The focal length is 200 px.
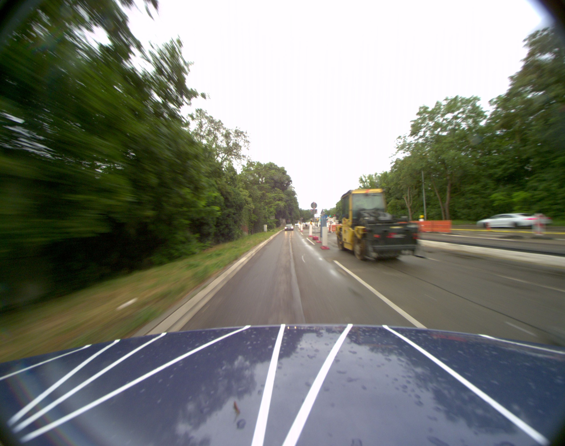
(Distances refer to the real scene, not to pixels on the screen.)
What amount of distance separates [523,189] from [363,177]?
32340 millimetres

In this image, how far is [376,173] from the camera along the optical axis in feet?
180

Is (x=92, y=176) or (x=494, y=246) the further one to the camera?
(x=494, y=246)

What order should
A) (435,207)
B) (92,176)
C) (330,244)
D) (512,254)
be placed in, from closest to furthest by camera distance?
(92,176) < (512,254) < (330,244) < (435,207)

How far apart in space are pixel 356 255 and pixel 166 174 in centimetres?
772

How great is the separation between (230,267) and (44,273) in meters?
5.22

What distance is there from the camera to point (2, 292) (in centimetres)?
526

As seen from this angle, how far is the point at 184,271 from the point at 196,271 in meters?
0.67

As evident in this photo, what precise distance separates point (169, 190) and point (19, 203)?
11.0 ft

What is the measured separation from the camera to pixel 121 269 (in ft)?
32.5

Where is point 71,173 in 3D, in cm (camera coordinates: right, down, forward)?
(-349, -86, 327)

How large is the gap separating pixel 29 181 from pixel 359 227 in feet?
28.6

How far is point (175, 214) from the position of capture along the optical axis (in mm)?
10681

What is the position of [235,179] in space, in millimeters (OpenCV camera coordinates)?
(-6932, -6508, 28546)

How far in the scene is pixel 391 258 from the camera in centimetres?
733

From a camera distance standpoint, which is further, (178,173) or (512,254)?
(512,254)

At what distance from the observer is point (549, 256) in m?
6.98

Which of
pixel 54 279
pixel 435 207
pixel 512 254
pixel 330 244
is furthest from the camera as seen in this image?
pixel 435 207

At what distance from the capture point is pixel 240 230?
2541 centimetres

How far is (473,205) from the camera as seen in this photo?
27632mm

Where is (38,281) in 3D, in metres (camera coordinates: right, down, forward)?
(-6.98, 1.59, 5.66)

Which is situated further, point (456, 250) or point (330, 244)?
point (330, 244)

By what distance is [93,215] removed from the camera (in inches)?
140
